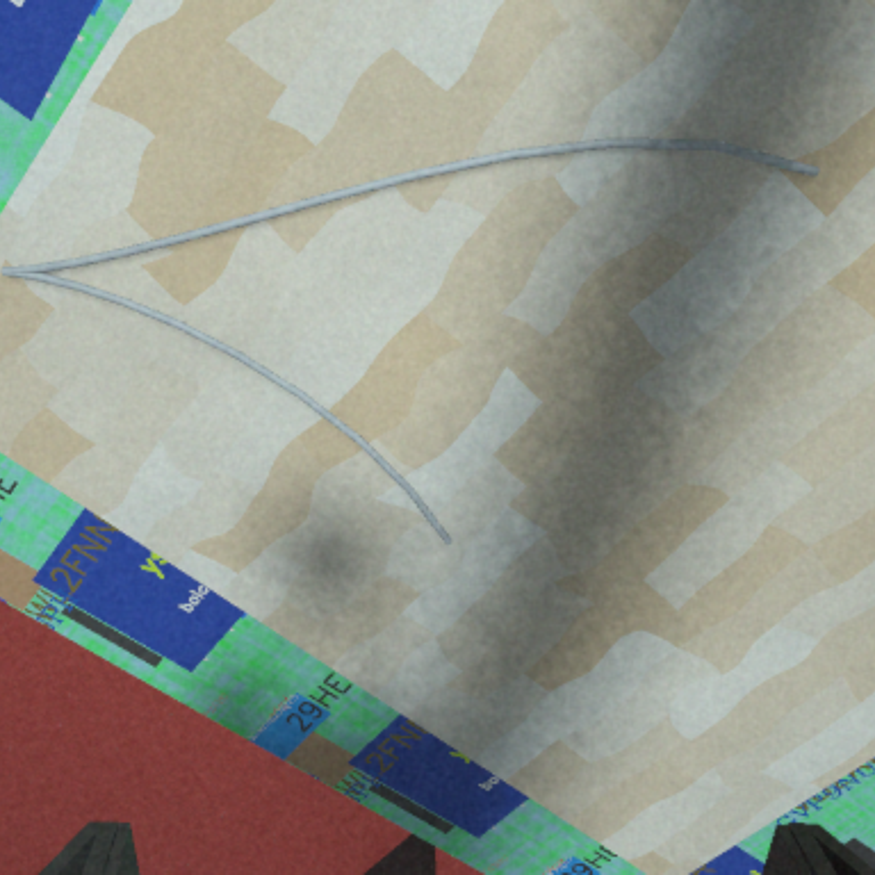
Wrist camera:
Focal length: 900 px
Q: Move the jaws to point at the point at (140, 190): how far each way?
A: Left by 90 millimetres, up by 30 millimetres
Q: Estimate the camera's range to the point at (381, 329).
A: 338 millimetres
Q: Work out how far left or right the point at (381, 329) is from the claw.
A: Left by 4 millimetres
